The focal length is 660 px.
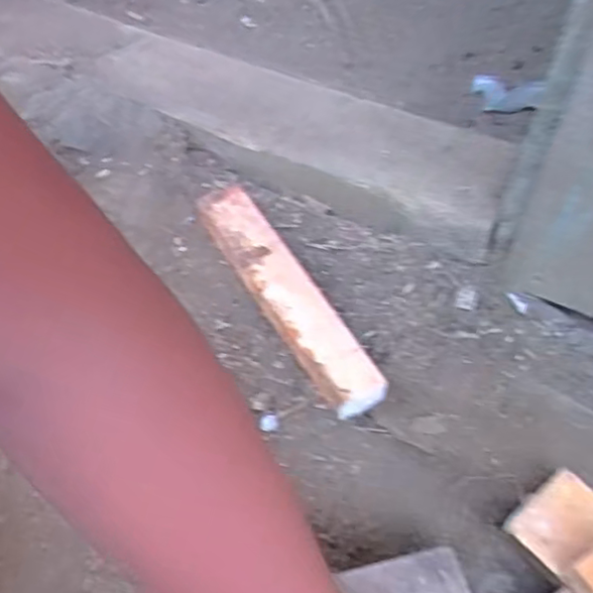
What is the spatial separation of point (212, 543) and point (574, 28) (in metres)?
0.383

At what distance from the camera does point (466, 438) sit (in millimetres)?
538

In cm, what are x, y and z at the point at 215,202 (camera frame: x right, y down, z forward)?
(-8.2, -9.6, 66.6)

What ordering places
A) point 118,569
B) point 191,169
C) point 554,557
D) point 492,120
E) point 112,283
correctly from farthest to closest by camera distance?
point 492,120 → point 191,169 → point 118,569 → point 554,557 → point 112,283

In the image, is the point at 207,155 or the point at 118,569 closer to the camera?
the point at 118,569

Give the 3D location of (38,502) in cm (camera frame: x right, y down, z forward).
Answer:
(-20.4, 16.3, 51.6)

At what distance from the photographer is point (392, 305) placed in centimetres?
63.3

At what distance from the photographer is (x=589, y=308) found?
23.03 inches

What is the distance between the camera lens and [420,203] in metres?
0.634

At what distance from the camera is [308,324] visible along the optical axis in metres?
0.585

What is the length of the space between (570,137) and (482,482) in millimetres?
268

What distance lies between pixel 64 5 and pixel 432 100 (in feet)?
1.725

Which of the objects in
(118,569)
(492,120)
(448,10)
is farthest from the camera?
(448,10)

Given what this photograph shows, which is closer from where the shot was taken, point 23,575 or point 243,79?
point 23,575

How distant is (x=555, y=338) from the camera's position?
0.601m

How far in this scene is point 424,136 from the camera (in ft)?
2.196

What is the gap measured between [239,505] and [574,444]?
373mm

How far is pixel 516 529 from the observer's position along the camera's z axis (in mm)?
449

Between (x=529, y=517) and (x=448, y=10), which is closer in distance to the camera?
(x=529, y=517)

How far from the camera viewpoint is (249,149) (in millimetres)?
693

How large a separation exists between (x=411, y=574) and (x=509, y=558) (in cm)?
11.4

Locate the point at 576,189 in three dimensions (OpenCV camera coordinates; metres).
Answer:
(0.213, -0.082, 0.503)

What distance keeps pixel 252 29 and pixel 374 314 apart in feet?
1.780
